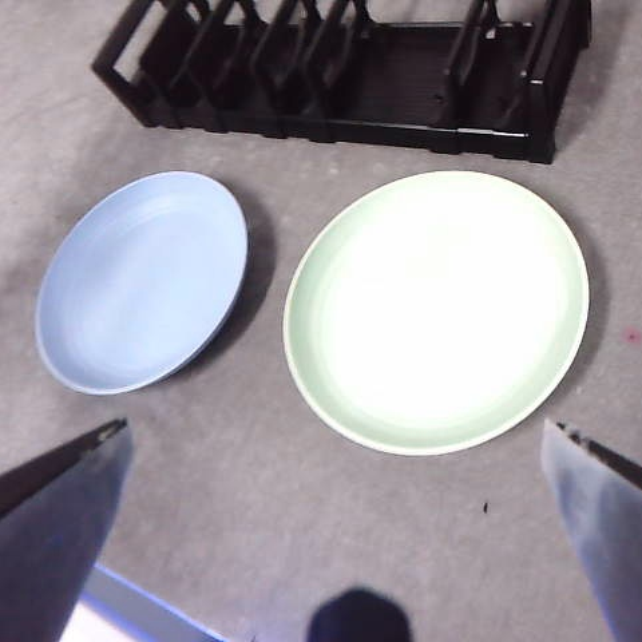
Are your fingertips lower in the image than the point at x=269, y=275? yes
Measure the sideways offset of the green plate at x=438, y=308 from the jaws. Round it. right 6 cm
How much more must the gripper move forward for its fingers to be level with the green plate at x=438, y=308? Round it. 27 cm
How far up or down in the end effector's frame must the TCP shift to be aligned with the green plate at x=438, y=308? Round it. down 7 cm
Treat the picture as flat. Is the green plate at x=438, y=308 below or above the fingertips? above
